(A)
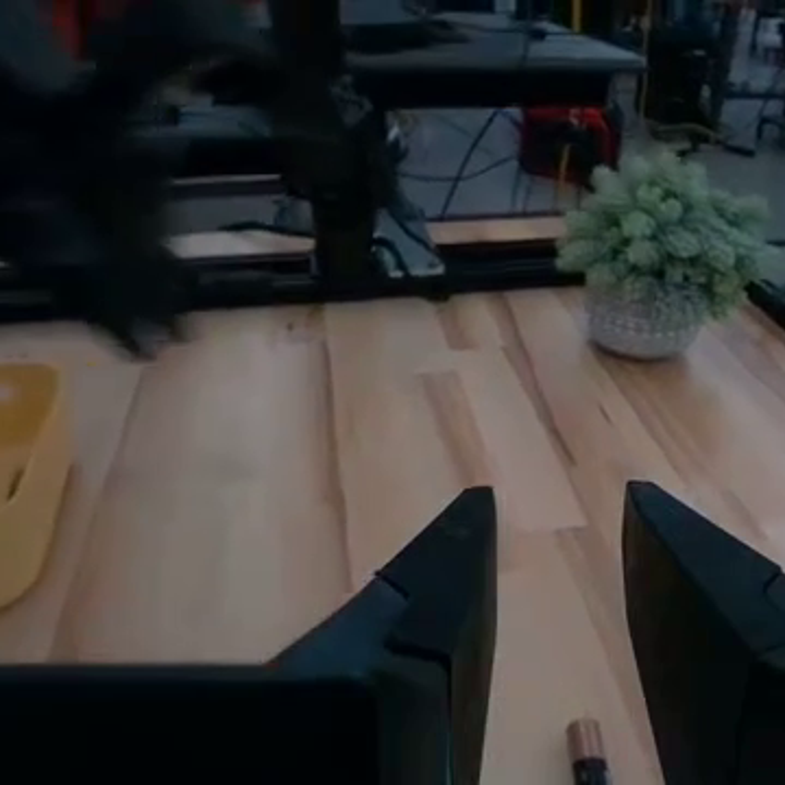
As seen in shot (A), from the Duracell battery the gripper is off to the left.
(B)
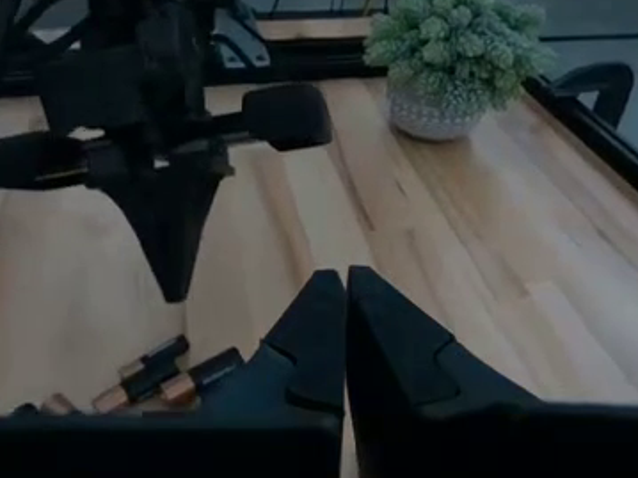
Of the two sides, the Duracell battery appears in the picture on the left.
